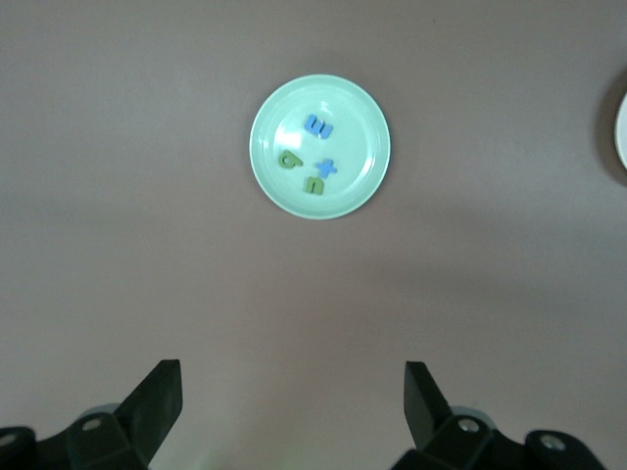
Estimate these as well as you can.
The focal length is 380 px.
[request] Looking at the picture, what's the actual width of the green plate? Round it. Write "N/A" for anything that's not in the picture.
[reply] ~20 centimetres
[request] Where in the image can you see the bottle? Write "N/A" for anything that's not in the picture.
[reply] N/A
